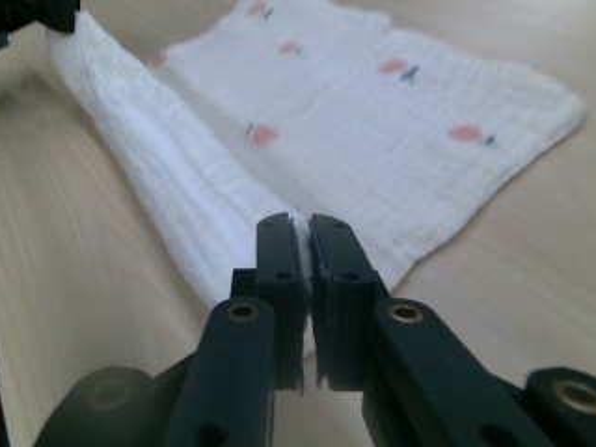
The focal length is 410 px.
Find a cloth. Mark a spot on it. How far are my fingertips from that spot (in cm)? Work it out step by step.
Where the fingertips would meet: at (297, 246), depth ≈ 11.2 cm
Cloth: at (313, 110), depth ≈ 24.8 cm
Forward = object depth - fingertip depth = 24.8 - 11.2 = 13.6 cm
Right of the fingertips ≈ 2.1 cm
Down from the fingertips ≈ -7.5 cm
Straight-line distance = √(forward² + right² + down²) = √(13.6² + 2.1² + (-7.5)²) = 15.7 cm
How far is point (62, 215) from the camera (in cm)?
24.2
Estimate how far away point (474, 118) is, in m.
0.214
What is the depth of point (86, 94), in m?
0.250
